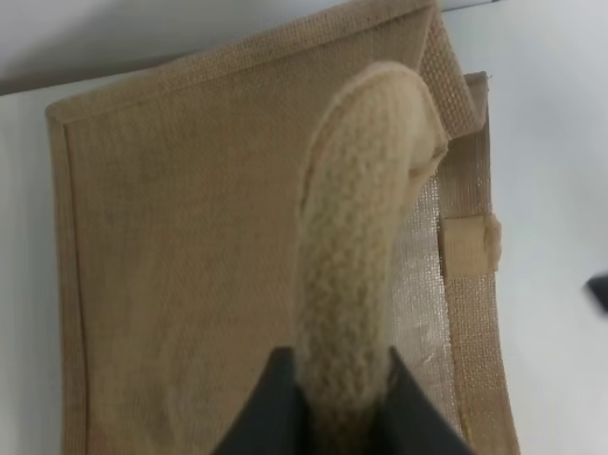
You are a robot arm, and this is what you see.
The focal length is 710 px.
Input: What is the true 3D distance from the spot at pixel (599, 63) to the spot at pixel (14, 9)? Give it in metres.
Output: 0.444 m
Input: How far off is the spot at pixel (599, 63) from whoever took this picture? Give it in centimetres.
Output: 58.2 cm
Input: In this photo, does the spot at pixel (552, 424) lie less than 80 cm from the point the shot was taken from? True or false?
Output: true
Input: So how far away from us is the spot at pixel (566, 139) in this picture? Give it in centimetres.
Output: 56.0 cm
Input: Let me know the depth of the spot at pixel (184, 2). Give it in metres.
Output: 0.423 m
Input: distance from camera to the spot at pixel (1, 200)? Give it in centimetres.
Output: 45.4 cm
